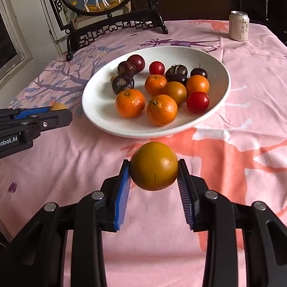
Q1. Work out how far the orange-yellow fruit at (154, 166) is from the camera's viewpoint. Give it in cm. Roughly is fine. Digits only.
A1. 11

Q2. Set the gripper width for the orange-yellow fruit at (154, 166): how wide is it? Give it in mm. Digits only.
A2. 33

